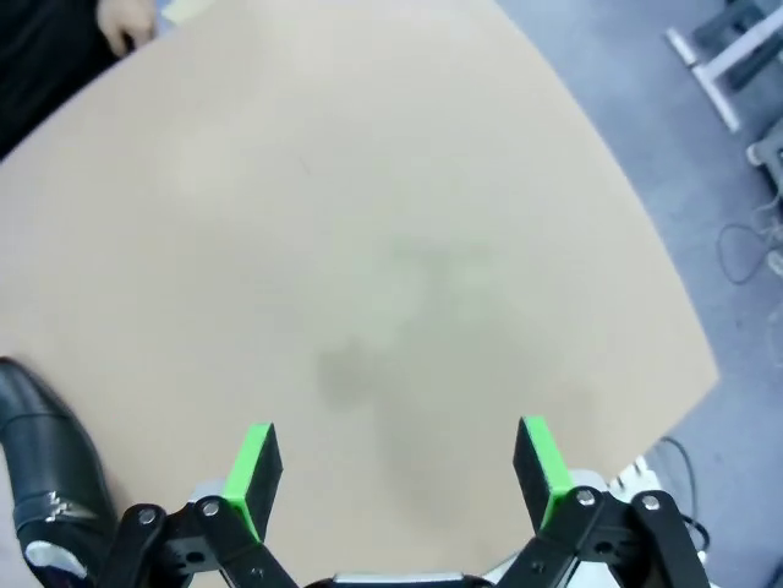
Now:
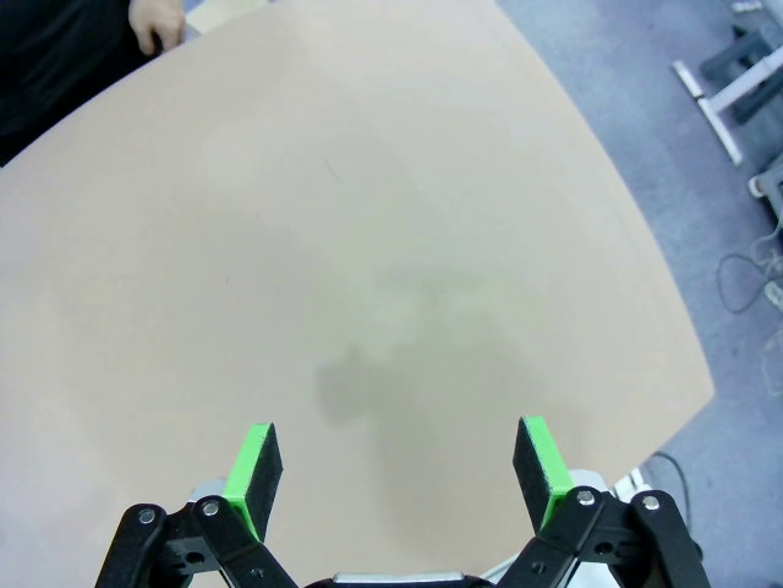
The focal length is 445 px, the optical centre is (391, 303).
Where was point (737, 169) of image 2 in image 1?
[734, 137]
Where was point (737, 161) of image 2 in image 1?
[734, 128]
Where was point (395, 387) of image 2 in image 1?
[382, 386]
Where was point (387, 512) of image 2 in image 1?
[380, 514]
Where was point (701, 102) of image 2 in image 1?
[695, 70]
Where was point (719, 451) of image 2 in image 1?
[727, 424]
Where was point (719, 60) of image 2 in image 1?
[713, 26]
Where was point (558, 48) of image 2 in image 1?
[546, 22]
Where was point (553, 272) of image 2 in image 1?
[543, 258]
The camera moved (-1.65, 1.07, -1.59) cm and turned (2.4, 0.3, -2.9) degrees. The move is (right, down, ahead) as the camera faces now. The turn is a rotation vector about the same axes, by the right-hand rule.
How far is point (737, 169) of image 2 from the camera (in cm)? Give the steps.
In image 1: (734, 137)
Lens distortion: too large to triangulate
Depth ≈ 145.4 cm
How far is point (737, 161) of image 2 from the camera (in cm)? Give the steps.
In image 1: (734, 128)
Lens distortion: too large to triangulate
Depth ≈ 143.9 cm
